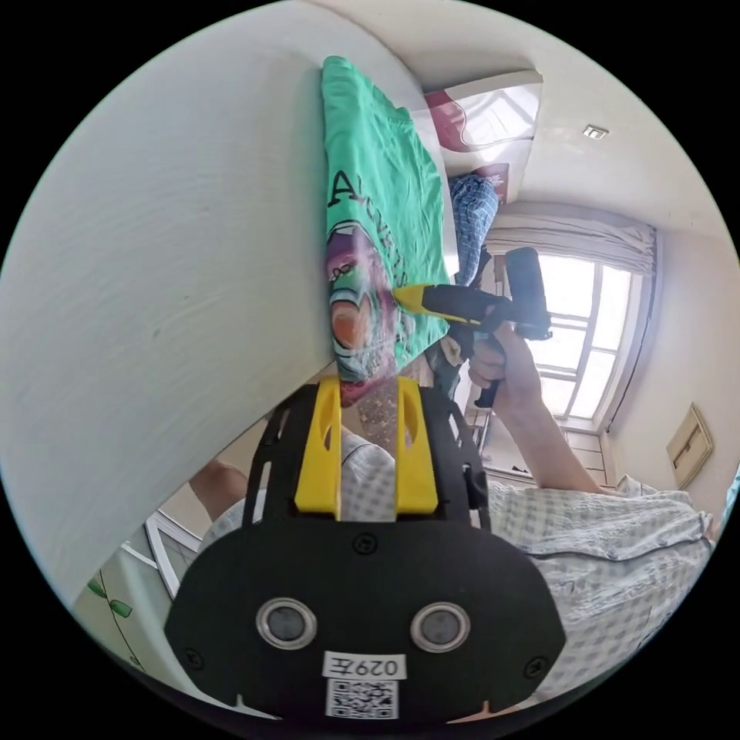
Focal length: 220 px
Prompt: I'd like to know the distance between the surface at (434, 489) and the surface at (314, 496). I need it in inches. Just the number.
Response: 1.6

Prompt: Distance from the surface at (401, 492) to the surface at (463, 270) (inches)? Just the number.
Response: 53.8

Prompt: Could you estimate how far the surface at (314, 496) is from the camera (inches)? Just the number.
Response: 2.5

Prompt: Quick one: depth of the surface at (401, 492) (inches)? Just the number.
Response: 2.6

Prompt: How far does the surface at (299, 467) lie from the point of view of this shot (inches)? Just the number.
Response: 2.8

